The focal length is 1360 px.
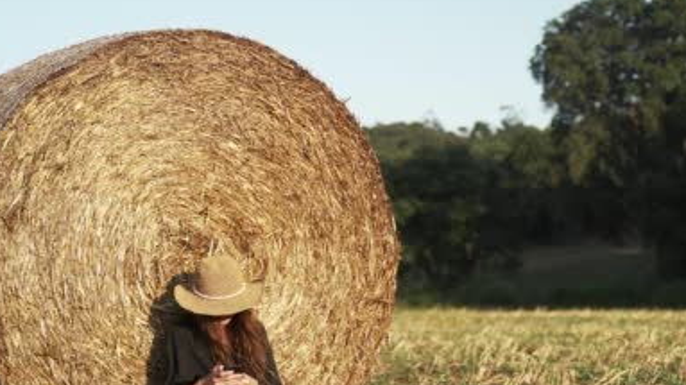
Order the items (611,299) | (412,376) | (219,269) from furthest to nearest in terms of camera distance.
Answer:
1. (611,299)
2. (412,376)
3. (219,269)

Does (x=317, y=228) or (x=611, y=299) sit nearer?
(x=317, y=228)

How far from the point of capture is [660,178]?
34.6m

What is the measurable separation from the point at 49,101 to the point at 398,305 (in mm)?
25403

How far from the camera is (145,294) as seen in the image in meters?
7.55

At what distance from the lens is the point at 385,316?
868 cm

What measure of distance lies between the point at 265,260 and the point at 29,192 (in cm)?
164

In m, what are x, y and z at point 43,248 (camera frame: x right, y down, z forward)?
(-1.57, 0.29, 7.08)

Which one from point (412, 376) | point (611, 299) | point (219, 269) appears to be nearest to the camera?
point (219, 269)

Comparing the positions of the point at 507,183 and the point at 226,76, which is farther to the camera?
the point at 507,183

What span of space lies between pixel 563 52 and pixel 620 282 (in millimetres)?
10903

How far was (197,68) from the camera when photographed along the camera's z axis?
785cm

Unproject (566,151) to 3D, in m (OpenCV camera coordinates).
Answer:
(7.44, -1.37, 45.89)

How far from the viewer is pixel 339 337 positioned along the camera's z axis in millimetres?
8401

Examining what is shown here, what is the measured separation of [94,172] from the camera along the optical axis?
739 centimetres

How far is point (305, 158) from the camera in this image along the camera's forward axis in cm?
832

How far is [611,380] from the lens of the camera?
9.47m

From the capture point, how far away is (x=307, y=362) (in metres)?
8.26

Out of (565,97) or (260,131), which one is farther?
(565,97)

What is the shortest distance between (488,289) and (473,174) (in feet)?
28.3

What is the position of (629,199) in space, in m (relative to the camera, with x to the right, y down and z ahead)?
(8.08, 0.21, 39.03)

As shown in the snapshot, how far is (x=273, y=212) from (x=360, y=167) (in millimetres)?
707

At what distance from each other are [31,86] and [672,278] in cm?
3180
